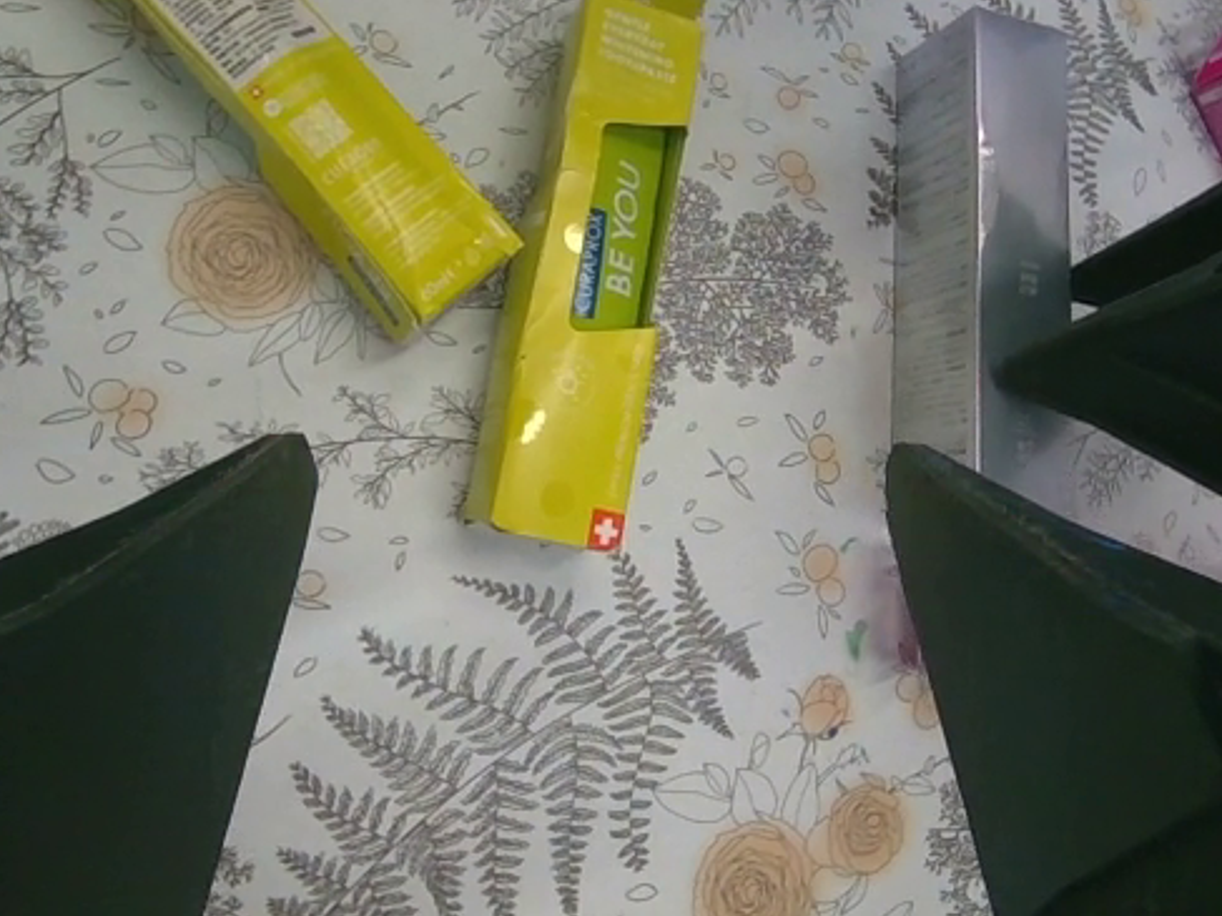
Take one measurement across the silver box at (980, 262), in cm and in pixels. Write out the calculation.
Actual span ~ 5.4 cm
Edge pixels: (897, 262), (1070, 262)
Apparent span = 1070 - 897 = 173 px
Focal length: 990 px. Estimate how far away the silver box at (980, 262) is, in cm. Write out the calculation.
Distance = focal length * actual span / apparent span = 990 * 5.4 / 173 = 30.9 cm
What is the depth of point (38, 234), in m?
0.256
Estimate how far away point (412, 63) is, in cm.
29.7
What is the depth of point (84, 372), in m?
0.254
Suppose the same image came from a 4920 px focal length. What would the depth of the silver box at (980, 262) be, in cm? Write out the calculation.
Distance = focal length * actual span / apparent span = 4920 * 5.4 / 173 = 153.6 cm
